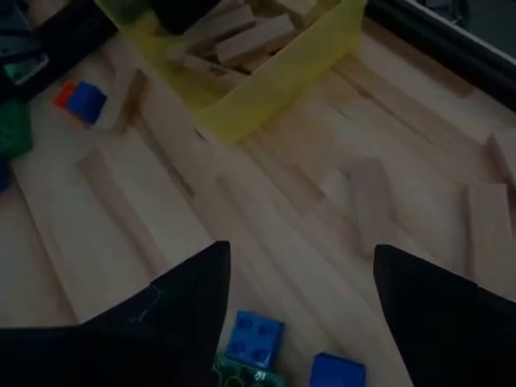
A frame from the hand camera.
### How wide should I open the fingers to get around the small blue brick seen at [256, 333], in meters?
Probably around 0.034 m.

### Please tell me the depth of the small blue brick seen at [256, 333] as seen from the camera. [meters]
The small blue brick seen at [256, 333] sits about 0.243 m away.

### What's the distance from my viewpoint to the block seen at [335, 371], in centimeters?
Somewhere near 21.2 cm.

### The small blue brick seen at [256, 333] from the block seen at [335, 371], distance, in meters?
My estimate is 0.060 m.

